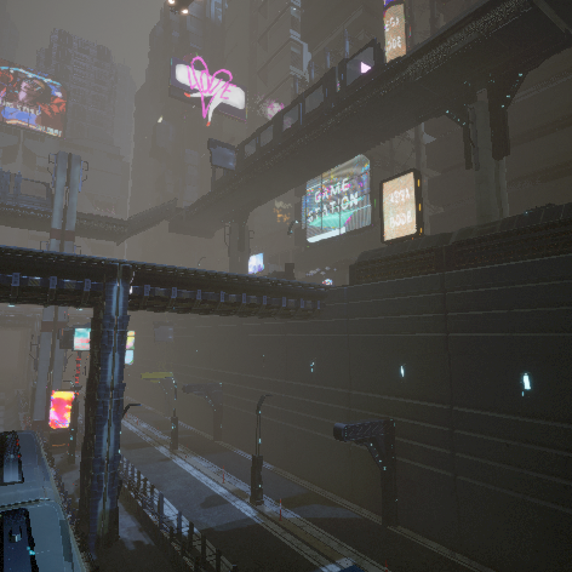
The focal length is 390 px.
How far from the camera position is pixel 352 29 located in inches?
1663

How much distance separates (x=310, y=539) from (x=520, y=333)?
1236 centimetres

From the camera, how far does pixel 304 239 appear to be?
142ft

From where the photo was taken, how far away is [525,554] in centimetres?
1536

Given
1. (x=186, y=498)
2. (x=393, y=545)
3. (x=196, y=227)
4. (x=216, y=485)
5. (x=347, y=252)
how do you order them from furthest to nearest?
(x=196, y=227), (x=347, y=252), (x=216, y=485), (x=186, y=498), (x=393, y=545)

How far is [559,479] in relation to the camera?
48.1 feet

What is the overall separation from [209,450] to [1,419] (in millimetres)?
26720

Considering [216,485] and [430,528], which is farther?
[216,485]

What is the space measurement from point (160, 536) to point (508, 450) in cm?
1436

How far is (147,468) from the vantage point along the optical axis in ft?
83.8

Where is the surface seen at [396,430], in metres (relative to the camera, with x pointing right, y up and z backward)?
(5.34, -7.15, -19.83)

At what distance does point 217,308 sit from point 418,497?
13132mm

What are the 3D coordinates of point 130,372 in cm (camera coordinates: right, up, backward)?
(-2396, -1321, -5712)

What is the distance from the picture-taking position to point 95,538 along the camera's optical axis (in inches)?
600

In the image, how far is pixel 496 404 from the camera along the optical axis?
54.4 feet

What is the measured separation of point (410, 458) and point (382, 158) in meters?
28.0

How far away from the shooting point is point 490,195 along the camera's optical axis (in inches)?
809

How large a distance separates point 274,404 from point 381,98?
21176 millimetres

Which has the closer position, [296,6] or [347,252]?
[347,252]

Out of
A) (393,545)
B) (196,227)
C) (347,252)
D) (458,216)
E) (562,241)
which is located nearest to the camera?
(562,241)

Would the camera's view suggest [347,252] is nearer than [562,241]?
No

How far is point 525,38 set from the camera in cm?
1969

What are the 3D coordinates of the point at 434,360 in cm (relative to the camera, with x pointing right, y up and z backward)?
(677, -346, -1883)
